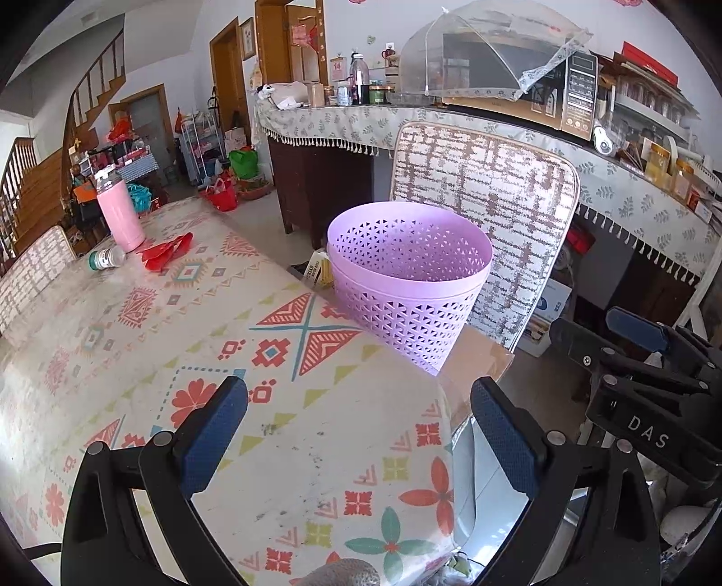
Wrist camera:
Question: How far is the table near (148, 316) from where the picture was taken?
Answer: roughly 27.9 centimetres

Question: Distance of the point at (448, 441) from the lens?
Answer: roughly 17.0 centimetres

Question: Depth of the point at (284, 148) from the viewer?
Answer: roughly 138.2 centimetres

